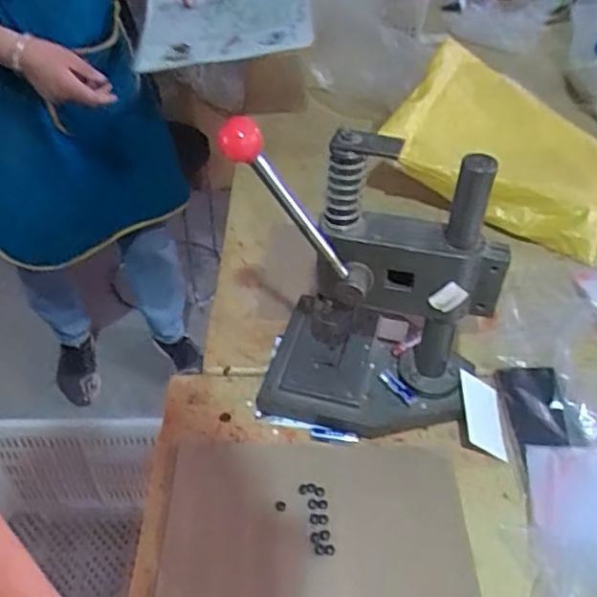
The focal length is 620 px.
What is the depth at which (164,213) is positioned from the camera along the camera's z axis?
1.42 metres

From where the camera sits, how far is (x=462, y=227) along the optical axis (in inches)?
21.80

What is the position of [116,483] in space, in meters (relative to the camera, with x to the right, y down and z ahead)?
(-0.390, 0.396, 1.322)

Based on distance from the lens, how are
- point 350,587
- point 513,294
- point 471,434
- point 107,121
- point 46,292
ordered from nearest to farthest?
1. point 350,587
2. point 471,434
3. point 513,294
4. point 107,121
5. point 46,292

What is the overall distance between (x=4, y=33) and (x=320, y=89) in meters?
0.60

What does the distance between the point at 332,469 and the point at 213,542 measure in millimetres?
135

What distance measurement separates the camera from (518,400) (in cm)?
68.1

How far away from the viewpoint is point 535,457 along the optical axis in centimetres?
63.4

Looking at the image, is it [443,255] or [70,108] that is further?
[70,108]

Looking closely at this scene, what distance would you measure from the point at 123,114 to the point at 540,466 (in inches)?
36.40

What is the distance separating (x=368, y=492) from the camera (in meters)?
0.61

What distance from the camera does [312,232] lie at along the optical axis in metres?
0.54

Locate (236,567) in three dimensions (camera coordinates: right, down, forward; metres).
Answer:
(-0.056, 0.244, 0.560)

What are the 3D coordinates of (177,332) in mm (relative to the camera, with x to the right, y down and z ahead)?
(-322, 90, 1645)

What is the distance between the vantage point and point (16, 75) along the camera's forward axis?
2.987 feet

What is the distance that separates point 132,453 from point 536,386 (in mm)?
822

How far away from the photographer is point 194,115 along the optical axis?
6.934 ft

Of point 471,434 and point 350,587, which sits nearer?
point 350,587

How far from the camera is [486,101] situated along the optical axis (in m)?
1.07

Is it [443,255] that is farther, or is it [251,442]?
[251,442]

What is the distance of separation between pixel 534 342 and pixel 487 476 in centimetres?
18.9

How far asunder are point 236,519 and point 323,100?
3.043 feet

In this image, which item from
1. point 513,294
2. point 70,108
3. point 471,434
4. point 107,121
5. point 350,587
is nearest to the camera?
point 350,587
